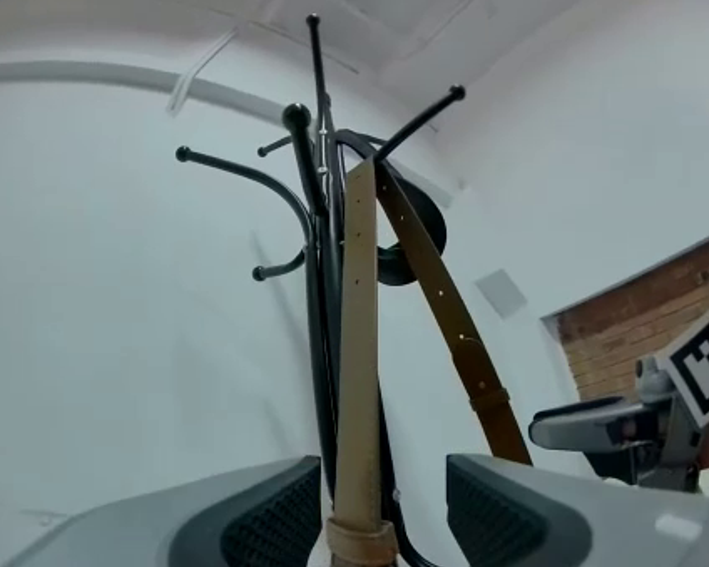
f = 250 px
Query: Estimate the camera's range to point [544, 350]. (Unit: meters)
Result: 0.804
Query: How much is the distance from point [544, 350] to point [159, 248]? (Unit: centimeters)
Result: 121.3
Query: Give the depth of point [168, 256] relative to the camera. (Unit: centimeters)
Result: 43.2
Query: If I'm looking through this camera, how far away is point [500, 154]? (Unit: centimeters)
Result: 119.5
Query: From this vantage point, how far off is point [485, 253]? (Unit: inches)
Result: 45.2
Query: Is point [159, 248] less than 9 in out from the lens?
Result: no
